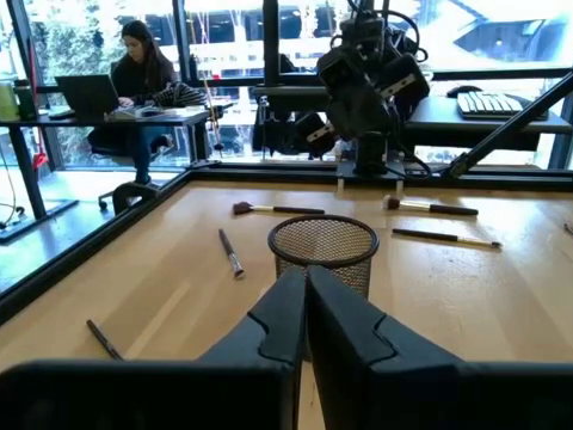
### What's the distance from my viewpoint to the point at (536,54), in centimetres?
It's about 270.5 cm away.

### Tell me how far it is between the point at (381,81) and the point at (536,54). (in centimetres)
Approximately 284.2 cm.

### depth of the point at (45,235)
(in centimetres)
279.3 cm from the camera.

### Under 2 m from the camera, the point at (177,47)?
No.

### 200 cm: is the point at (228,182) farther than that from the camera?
No.

